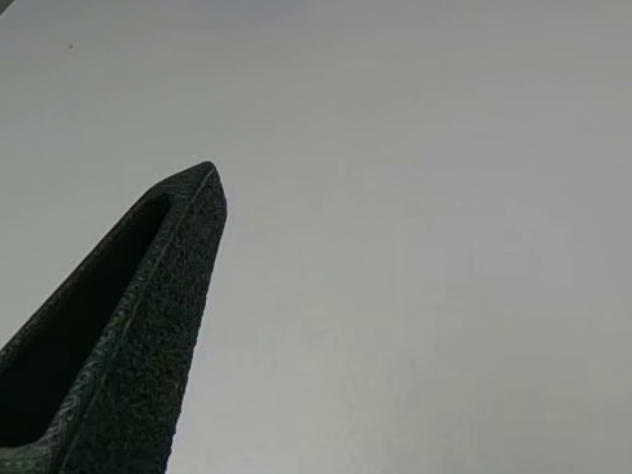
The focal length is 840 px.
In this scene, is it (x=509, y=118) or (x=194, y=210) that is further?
(x=509, y=118)

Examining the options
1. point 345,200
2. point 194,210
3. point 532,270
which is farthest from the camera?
point 345,200

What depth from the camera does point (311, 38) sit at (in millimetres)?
438

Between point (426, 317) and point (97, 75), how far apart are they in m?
0.235

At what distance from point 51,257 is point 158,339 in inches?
9.93

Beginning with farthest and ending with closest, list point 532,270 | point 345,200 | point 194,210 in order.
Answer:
point 345,200 → point 532,270 → point 194,210

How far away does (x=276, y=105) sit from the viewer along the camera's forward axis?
394 mm

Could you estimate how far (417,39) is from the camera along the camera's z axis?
16.55 inches

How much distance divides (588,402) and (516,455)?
0.029 m

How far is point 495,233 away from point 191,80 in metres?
0.184

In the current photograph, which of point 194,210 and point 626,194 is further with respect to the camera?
point 626,194

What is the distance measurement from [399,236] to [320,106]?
0.323 feet

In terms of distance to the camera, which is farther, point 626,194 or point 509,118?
point 509,118

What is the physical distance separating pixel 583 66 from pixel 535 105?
0.131ft

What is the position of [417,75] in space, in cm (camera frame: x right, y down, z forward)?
(4.9, -7.7, 39.5)

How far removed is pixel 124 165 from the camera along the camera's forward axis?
378 mm

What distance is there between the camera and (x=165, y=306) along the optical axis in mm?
106

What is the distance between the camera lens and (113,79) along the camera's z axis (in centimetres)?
43.4

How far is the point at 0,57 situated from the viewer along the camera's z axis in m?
0.466

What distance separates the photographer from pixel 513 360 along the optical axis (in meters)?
0.263

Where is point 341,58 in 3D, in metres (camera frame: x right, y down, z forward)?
(0.014, -0.088, 0.418)

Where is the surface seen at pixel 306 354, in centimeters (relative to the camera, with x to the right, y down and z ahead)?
(-0.2, 3.8, 28.2)

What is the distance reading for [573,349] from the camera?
0.261 meters
